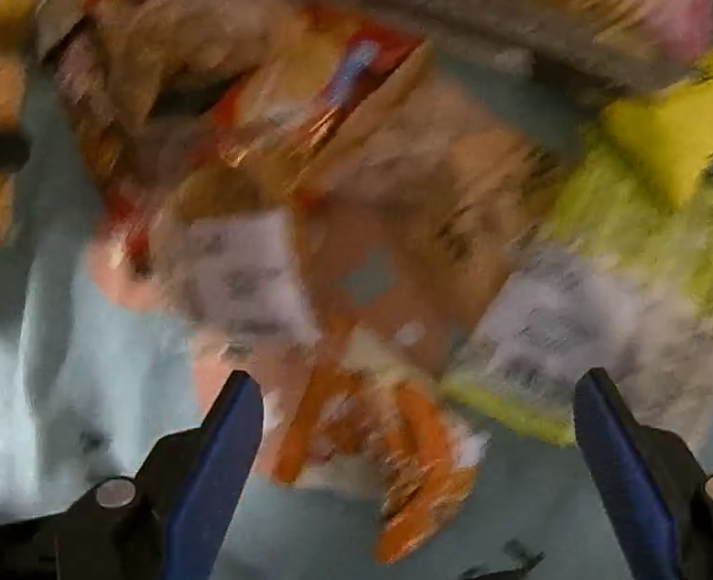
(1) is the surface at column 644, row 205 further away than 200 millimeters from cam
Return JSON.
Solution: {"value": false}
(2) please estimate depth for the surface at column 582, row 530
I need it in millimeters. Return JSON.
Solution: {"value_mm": 151}
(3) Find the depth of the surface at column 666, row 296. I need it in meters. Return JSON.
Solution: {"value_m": 0.141}
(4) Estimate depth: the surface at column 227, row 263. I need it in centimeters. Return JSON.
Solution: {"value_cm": 16.3}
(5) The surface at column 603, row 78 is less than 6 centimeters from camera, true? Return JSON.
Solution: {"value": false}
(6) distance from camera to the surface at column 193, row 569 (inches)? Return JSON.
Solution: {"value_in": 3.0}
